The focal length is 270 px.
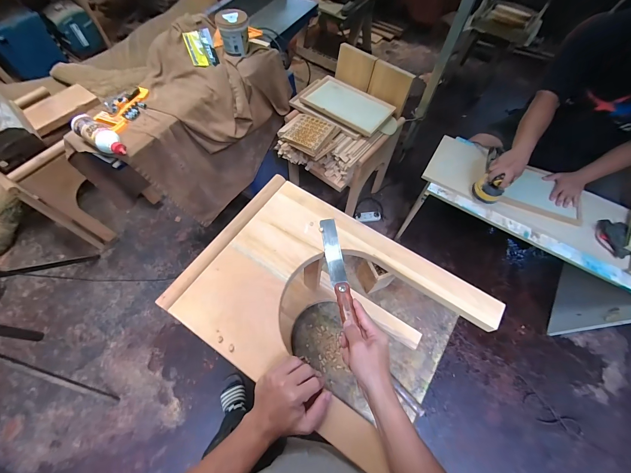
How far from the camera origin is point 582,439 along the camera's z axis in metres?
1.318

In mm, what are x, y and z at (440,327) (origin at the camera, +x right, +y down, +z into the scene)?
(444, 325, 973)

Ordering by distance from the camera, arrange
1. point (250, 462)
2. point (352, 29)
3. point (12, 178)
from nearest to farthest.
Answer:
1. point (250, 462)
2. point (12, 178)
3. point (352, 29)

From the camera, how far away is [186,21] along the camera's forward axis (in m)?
1.150

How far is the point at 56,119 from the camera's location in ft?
4.480

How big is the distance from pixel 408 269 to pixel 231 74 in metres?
1.098

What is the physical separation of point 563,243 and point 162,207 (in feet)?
7.338

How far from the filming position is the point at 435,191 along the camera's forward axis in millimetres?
1270

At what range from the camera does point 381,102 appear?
55.45 inches

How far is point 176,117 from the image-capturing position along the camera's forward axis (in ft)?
3.405

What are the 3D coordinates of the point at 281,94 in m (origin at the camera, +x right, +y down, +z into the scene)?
(-0.171, -0.714, 1.371)

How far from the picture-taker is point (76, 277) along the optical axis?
1623 millimetres

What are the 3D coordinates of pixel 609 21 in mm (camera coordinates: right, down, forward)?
(1130, -826, 1051)

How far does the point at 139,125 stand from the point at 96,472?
1.499 m

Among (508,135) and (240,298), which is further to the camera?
(508,135)

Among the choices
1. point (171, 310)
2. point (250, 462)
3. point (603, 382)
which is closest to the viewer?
point (250, 462)

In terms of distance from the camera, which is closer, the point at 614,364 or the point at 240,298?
the point at 240,298

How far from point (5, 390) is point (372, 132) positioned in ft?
7.315

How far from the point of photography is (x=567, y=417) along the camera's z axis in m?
1.348

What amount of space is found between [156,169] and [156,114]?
0.201 m

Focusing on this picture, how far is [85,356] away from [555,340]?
99.20 inches

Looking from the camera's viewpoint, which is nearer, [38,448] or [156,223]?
[38,448]

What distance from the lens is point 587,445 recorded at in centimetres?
131.7
